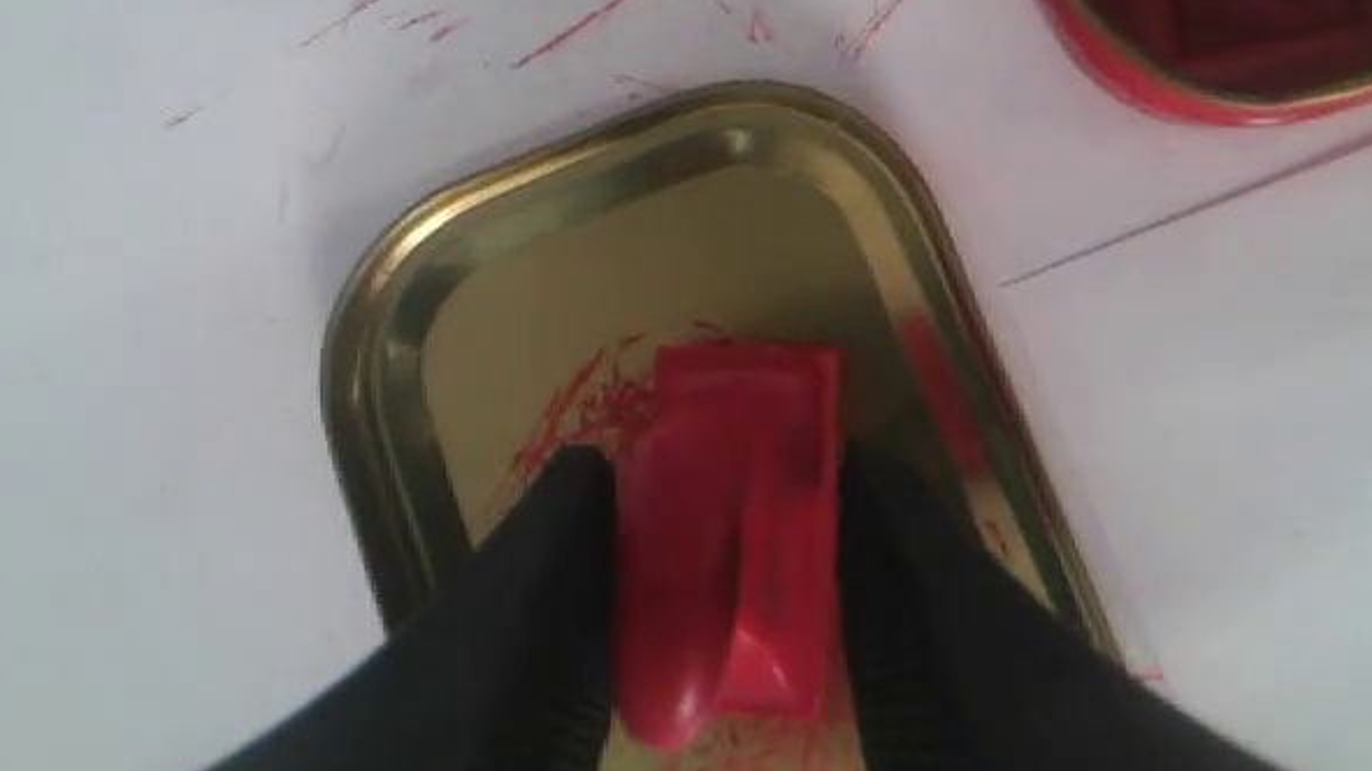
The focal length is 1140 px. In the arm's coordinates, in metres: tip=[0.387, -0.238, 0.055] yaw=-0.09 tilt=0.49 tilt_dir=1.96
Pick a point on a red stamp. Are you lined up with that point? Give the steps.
Red stamp: at (732, 530)
Where the gripper would land: (730, 525)
Error right in the picture ~ 0.003 m
Error up in the picture ~ 0.001 m
Picture right, in the arm's axes = (cos(yaw), sin(yaw)) = (cos(-0.09), sin(-0.09)) = (0.996, -0.090)
Picture up, in the arm's axes = (-sin(yaw), cos(yaw)) = (0.090, 0.996)
Move = error right * picture right + error up * picture up = 0.003 * (0.996, -0.090) + 0.001 * (0.090, 0.996) = (0.003, 0.001) m
Target = tip + move = (0.387, -0.238) + (0.003, 0.001) = (0.390, -0.237) m
Length of the move = sqrt(0.003**2 + 0.001**2) = 0.003 m
Lined up (within 0.02 m)? 0.003 < 0.02, so yes
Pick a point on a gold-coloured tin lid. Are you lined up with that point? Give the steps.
Gold-coloured tin lid: at (356, 393)
Where the gripper would land: (730, 525)
Error right in the picture ~ -0.059 m
Error up in the picture ~ 0.010 m
Picture right, in the arm's axes = (cos(yaw), sin(yaw)) = (cos(-0.09), sin(-0.09)) = (0.996, -0.090)
Picture up, in the arm's axes = (-sin(yaw), cos(yaw)) = (0.090, 0.996)
Move = error right * picture right + error up * picture up = -0.059 * (0.996, -0.090) + 0.010 * (0.090, 0.996) = (-0.058, 0.015) m
Target = tip + move = (0.387, -0.238) + (-0.058, 0.015) = (0.329, -0.223) m
Length of the move = sqrt((-0.058)**2 + 0.015**2) = 0.060 m
Lined up (within 0.02 m)? 0.060 >= 0.02, so no
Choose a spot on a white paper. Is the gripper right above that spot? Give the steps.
White paper: at (1301, 416)
Where the gripper would land: (730, 525)
Error right in the picture ~ 0.064 m
Error up in the picture ~ 0.009 m
Picture right, in the arm's axes = (cos(yaw), sin(yaw)) = (cos(-0.09), sin(-0.09)) = (0.996, -0.090)
Picture up, in the arm's axes = (-sin(yaw), cos(yaw)) = (0.090, 0.996)
Move = error right * picture right + error up * picture up = 0.064 * (0.996, -0.090) + 0.009 * (0.090, 0.996) = (0.065, 0.003) m
Target = tip + move = (0.387, -0.238) + (0.065, 0.003) = (0.452, -0.235) m
Length of the move = sqrt(0.065**2 + 0.003**2) = 0.065 m
Lined up (within 0.02 m)? 0.065 >= 0.02, so no
